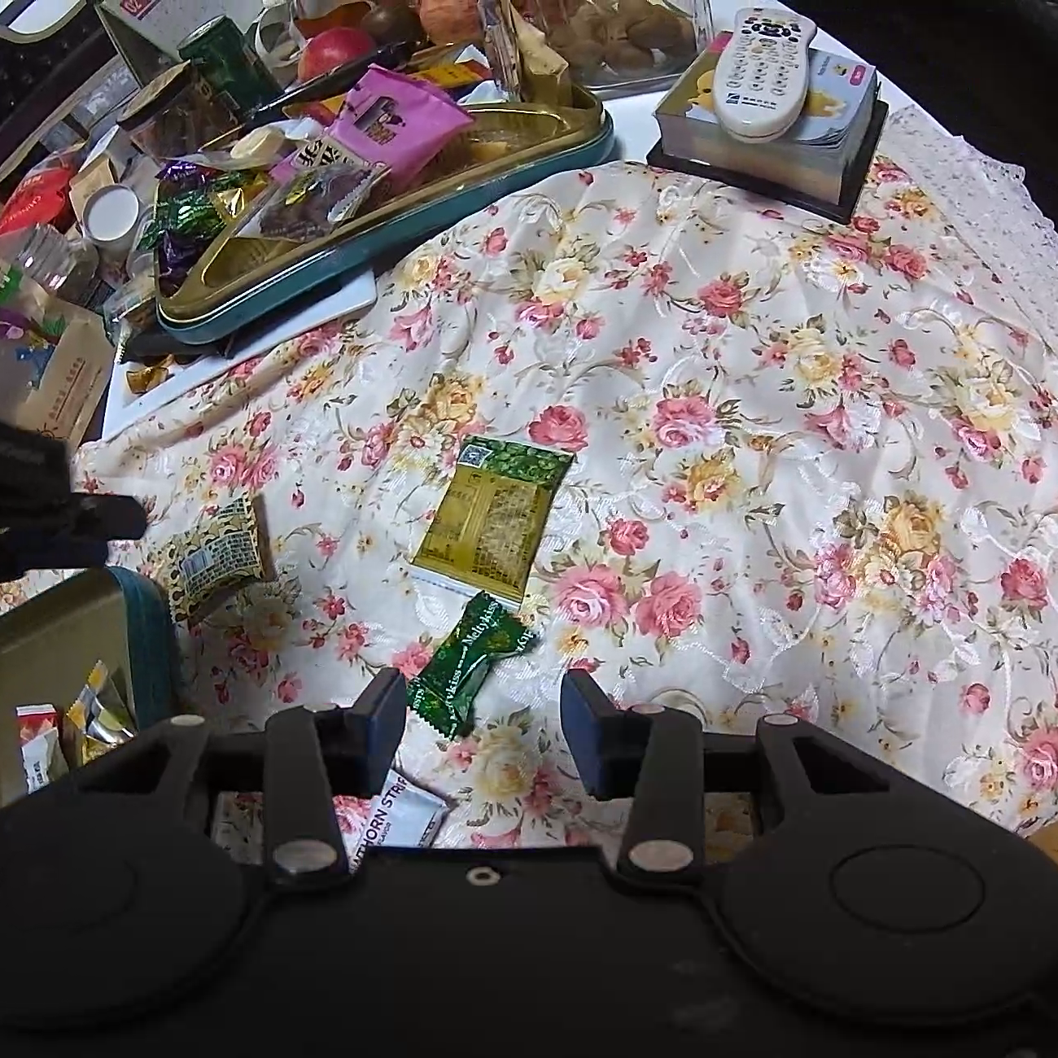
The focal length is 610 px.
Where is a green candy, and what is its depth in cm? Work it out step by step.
Pixel: (487, 633)
Opposite edges: (424, 720), (510, 613)
Apparent size = √((510 − 424)² + (720 − 613)²) = 137 px
Actual size ≈ 5.7 cm
Depth = focal length × actual size ÷ apparent size = 610 × 5.7 ÷ 137 = 25.4 cm
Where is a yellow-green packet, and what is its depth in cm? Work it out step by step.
Pixel: (487, 526)
Opposite edges: (464, 591), (516, 443)
Apparent size = √((516 − 464)² + (591 − 443)²) = 157 px
Actual size ≈ 6.9 cm
Depth = focal length × actual size ÷ apparent size = 610 × 6.9 ÷ 157 = 26.8 cm
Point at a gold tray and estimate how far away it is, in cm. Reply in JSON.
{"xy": [523, 133], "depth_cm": 30.5}
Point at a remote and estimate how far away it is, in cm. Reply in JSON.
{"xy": [758, 89], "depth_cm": 22.3}
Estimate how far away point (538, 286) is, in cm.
29.5
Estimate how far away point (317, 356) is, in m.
0.33
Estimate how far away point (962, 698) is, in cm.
17.7
